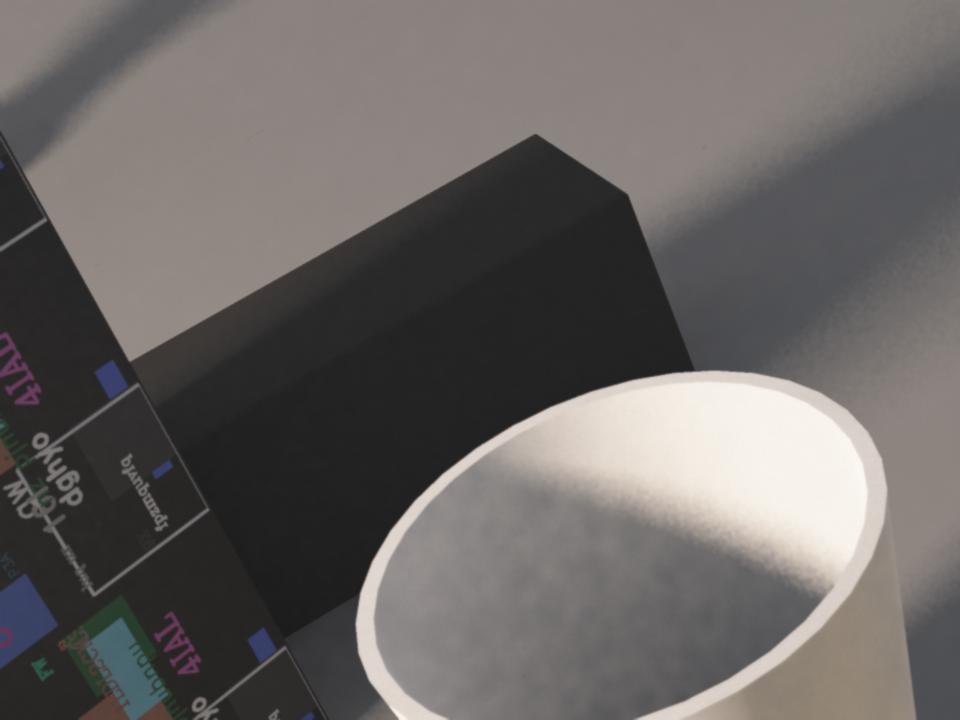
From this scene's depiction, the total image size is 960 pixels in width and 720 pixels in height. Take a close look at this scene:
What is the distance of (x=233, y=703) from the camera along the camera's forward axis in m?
0.418

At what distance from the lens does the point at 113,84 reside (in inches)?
32.04

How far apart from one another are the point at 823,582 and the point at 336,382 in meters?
0.142

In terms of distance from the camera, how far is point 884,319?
48.8 cm

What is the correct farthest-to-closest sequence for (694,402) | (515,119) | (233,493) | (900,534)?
(515,119) → (233,493) → (900,534) → (694,402)

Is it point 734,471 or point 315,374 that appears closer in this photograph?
point 734,471

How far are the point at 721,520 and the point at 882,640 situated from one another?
0.059 meters

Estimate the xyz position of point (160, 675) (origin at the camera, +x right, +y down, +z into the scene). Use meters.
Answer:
(-0.064, 0.063, 0.406)

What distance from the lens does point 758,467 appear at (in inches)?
13.55

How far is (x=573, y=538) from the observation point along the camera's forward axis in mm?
358

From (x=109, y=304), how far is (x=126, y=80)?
188 mm

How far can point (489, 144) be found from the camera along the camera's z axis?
2.115 feet

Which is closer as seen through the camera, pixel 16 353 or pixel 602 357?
pixel 16 353

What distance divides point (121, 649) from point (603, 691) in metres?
0.098

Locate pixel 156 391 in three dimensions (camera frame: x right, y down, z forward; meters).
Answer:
(-0.074, 0.007, 0.466)

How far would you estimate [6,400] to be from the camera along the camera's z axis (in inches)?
14.65

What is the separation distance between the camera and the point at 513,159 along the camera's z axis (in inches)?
19.55

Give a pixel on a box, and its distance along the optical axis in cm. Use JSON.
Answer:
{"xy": [406, 363], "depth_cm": 45.6}
